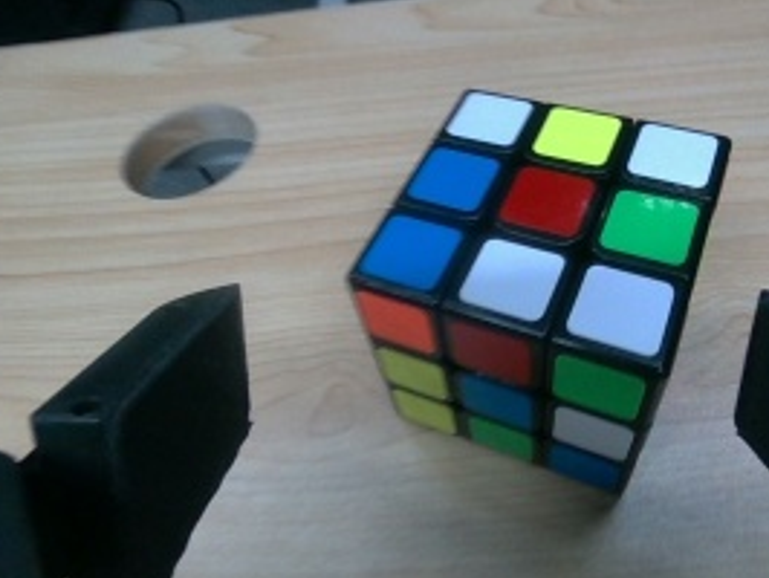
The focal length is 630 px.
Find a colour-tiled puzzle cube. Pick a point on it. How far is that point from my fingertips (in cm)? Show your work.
Where the fingertips would meet: at (479, 331), depth ≈ 11.2 cm
Colour-tiled puzzle cube: at (521, 275), depth ≈ 10.7 cm
Ahead = object depth - fingertip depth = 10.7 - 11.2 = -0.5 cm
Right of the fingertips ≈ 0.7 cm
Down from the fingertips ≈ -1.0 cm
Total distance = √(ahead² + right² + down²) = √((-0.5)² + 0.7² + (-1.0)²) = 1.3 cm
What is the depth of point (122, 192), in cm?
21.8
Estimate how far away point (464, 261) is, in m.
0.110
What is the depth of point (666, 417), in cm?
14.6
